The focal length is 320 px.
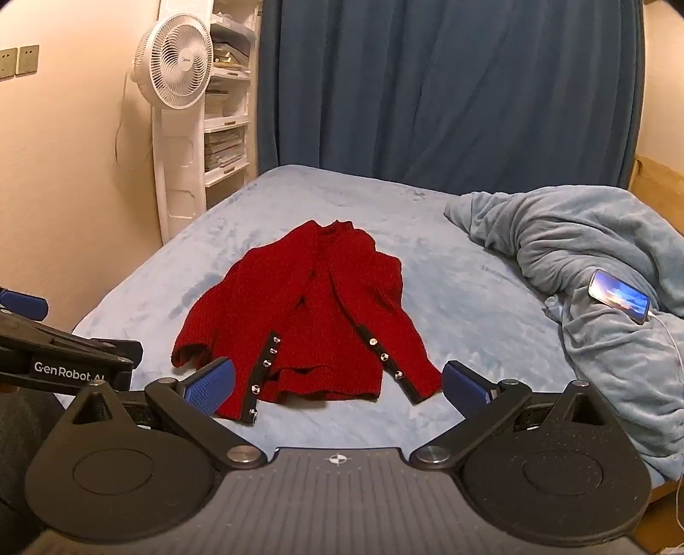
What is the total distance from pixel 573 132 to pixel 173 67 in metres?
1.83

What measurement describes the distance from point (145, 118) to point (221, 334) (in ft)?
3.70

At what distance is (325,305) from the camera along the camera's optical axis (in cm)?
60.6

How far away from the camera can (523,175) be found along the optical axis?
142.1 cm

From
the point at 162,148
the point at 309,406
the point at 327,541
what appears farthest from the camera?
the point at 162,148

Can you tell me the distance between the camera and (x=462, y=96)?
126.7 cm

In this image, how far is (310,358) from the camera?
0.48m

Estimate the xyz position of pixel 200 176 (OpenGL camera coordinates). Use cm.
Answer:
(-59.2, 46.8, -120.4)

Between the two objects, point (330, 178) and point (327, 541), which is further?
point (330, 178)

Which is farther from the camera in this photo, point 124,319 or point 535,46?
point 535,46

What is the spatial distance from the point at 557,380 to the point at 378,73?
1445 mm

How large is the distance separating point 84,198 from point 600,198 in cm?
163.2

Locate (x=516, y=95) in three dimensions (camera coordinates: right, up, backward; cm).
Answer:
(86.1, 94.3, -120.2)

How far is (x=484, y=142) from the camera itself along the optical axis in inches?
54.20

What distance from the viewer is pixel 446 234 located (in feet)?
3.62

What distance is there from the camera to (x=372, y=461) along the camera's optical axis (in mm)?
56

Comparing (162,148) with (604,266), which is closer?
(604,266)

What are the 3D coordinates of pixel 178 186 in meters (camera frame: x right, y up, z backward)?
(-0.711, 0.443, -1.233)

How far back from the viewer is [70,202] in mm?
757

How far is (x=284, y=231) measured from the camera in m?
0.94

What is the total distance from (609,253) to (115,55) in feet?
5.46

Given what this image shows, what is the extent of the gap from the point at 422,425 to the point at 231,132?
1.53 m

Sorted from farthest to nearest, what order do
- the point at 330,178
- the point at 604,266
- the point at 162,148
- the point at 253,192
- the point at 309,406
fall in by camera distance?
the point at 330,178, the point at 253,192, the point at 162,148, the point at 604,266, the point at 309,406
